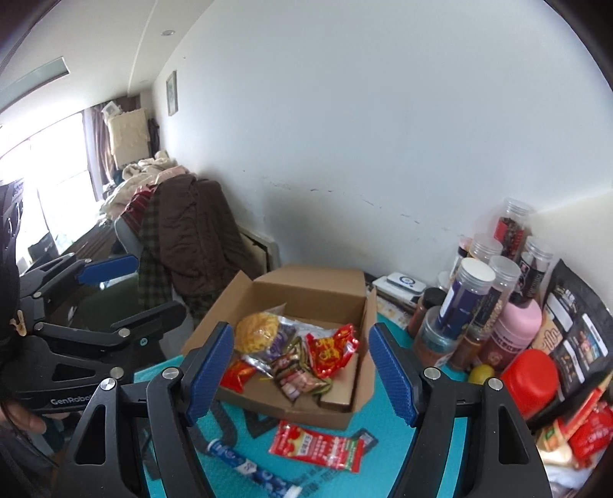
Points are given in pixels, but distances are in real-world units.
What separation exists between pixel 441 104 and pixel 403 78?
0.102 metres

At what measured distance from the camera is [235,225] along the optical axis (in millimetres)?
920

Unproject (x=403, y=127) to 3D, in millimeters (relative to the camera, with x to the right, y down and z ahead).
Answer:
(220, -291, 418)

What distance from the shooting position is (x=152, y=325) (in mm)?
112

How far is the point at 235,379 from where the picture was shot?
0.348m

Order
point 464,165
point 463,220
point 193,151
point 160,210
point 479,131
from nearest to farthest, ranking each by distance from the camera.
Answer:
point 479,131
point 464,165
point 463,220
point 160,210
point 193,151

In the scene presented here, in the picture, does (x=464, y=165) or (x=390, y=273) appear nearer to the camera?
(x=464, y=165)

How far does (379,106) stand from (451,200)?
0.265 metres

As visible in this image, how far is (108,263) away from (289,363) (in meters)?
0.279

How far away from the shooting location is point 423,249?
0.503 meters

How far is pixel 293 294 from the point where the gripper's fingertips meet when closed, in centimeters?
34.0

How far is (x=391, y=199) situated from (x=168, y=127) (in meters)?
2.182

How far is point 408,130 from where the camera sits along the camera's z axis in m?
0.413

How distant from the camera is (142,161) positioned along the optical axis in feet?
6.074

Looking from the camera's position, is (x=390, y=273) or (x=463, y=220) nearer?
(x=463, y=220)

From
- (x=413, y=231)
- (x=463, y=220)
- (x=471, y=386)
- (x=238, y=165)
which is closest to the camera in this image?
(x=471, y=386)

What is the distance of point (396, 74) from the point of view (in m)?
0.361

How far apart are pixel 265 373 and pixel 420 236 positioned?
440 millimetres

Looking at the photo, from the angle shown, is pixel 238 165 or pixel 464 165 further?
pixel 238 165

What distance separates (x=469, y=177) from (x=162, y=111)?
2.593 m

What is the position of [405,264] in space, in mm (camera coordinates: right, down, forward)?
(263, 8, 558)

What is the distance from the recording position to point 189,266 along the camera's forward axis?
0.793 metres

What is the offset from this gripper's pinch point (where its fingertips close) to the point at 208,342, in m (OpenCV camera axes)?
(-0.042, -0.001, -0.036)

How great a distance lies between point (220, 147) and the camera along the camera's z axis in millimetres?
1054

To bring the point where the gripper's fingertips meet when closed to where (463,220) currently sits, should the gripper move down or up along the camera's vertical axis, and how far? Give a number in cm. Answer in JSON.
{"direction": "up", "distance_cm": 12.2}

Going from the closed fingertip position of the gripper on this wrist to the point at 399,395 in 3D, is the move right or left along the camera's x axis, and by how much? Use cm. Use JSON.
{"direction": "right", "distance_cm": 3.6}

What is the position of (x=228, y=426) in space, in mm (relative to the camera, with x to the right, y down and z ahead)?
(-118, 263, 297)
